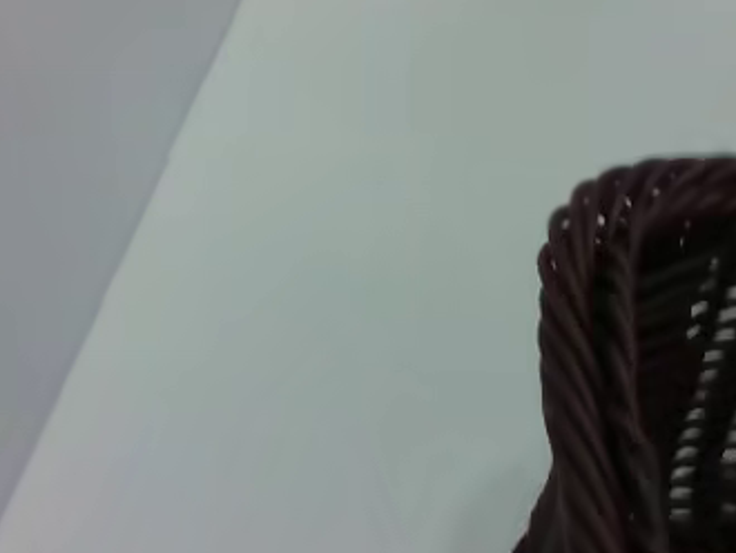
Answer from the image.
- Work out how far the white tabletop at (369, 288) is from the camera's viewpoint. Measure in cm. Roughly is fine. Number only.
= 53
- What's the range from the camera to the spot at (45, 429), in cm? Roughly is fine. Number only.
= 51
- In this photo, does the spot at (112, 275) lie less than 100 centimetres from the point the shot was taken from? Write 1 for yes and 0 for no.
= 1
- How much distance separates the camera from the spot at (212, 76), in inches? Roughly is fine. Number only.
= 25
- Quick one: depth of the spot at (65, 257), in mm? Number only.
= 519
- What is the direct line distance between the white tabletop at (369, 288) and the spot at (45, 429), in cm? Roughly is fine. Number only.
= 13
